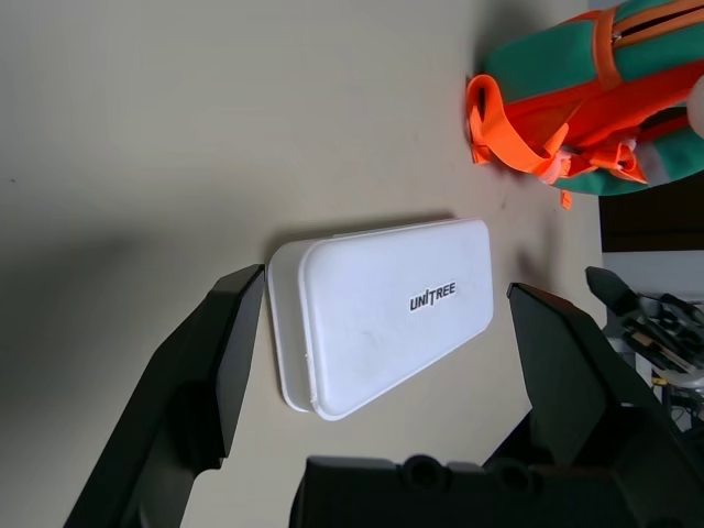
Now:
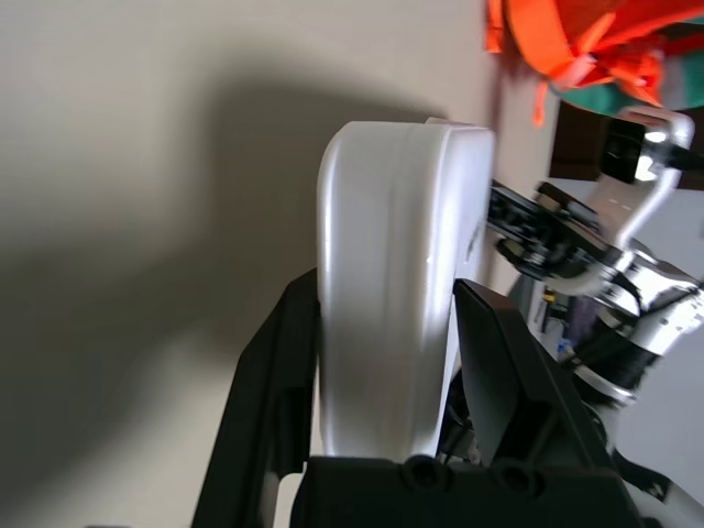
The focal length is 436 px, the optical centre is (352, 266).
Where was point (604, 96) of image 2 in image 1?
[596, 180]
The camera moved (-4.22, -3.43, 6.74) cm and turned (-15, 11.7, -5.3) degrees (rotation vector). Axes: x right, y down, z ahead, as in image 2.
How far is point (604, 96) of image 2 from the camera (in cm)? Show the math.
In image 1: (596, 180)
Lens distortion: small
With the camera's turn undone = (596, 180) rotated by (15, -11.7, 5.3) degrees = (515, 86)
Disparity in x = 515 − 604 = -89 px
Pixels from centre = 515 − 352 = 163 px
Depth = (focal length × move right − pixels from centre × move ahead) ÷ disparity = (436 × (-4.22) − 163 × 6.74) ÷ (-89) = (-1839.92 − 1098.62) ÷ (-89) = -2938.54 ÷ (-89) = 33.0 cm
